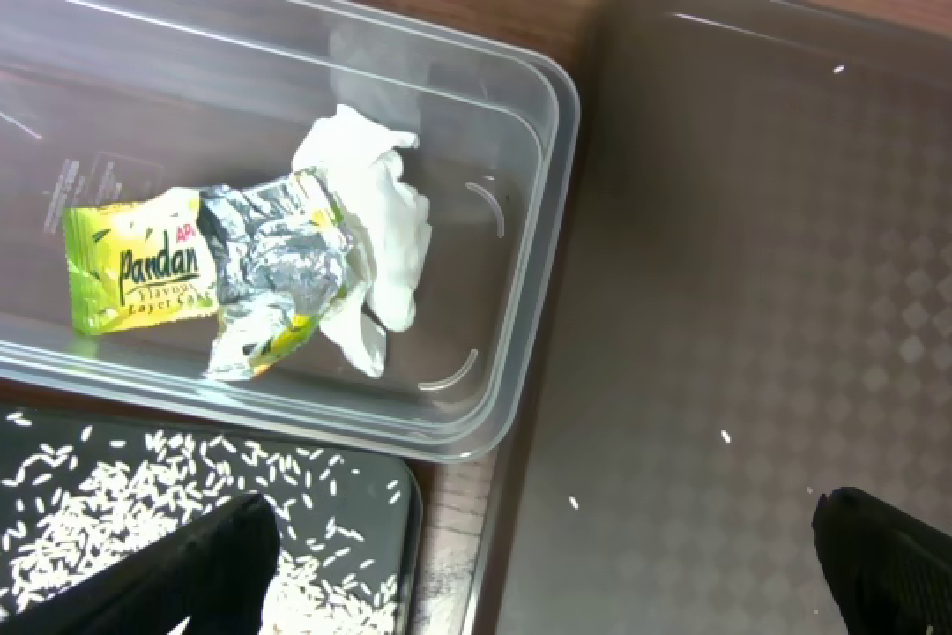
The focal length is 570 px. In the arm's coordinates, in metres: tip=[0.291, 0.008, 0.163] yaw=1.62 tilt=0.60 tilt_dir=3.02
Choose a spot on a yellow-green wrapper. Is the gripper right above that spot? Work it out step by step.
Yellow-green wrapper: pixel (193, 267)
Where the gripper would land: (504, 440)
Gap right in the image ≈ -0.134 m
Gap up in the image ≈ 0.074 m
Image right, in the arm's axes = (cos(yaw), sin(yaw)) = (cos(1.62), sin(1.62)) = (-0.049, 0.999)
Image up, in the arm's axes = (-sin(yaw), cos(yaw)) = (-0.999, -0.049)
Move = gap right × image right + gap up × image up = -0.134 × (-0.049, 0.999) + 0.074 × (-0.999, -0.049) = (-0.067, -0.137) m
New position = tip + move = (0.291, 0.008) + (-0.067, -0.137) = (0.224, -0.129) m
Distance to move = √((-0.067)² + (-0.137)²) = 0.153 m
Lined up (within 0.02 m)? 0.153 ≥ 0.02, so no
